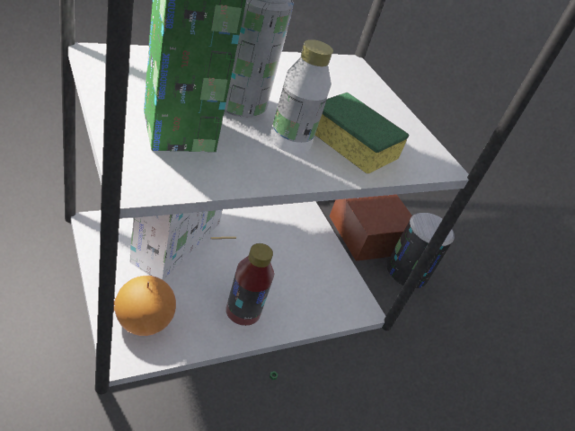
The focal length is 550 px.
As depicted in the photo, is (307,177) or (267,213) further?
(267,213)

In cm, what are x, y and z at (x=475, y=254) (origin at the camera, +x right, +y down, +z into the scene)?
(34.9, 7.3, 102.3)

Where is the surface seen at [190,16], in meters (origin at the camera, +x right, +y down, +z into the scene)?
(-0.080, -0.166, 0.459)

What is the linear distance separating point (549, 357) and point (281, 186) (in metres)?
0.59

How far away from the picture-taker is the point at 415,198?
1.11 metres

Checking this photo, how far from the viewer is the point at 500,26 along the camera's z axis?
2.09 m

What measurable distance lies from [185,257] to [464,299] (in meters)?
0.47

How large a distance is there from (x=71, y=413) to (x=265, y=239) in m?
0.39

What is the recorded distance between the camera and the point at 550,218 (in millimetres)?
1177

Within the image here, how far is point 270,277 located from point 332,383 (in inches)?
6.71

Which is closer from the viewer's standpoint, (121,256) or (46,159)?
(121,256)

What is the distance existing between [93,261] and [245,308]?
0.23m

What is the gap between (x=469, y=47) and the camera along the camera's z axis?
1835 millimetres

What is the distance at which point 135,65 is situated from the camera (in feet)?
2.14

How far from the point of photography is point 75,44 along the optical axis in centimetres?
65.6

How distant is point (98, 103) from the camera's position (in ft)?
1.90

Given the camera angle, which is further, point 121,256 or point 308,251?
point 308,251

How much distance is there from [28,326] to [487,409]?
62.5cm

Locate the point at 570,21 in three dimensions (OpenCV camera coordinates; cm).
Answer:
(26.5, -18.2, 51.8)

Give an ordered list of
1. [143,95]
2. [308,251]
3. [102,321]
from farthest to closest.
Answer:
[308,251]
[143,95]
[102,321]

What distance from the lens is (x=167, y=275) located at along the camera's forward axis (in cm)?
79.1

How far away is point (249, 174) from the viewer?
21.76 inches

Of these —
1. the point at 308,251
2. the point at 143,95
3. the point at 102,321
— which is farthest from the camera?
the point at 308,251
